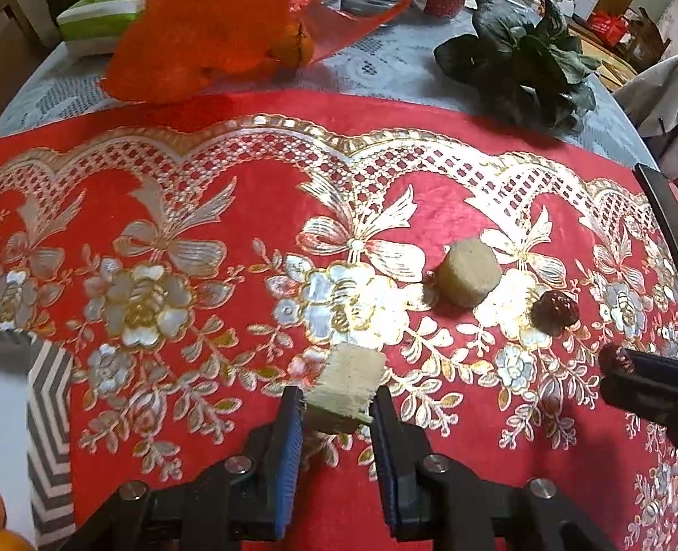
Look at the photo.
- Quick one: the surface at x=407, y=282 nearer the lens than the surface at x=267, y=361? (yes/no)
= no
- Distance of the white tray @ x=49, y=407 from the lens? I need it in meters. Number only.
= 0.110
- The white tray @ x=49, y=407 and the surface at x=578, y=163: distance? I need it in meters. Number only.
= 0.420
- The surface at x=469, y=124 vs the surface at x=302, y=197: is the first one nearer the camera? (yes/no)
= no
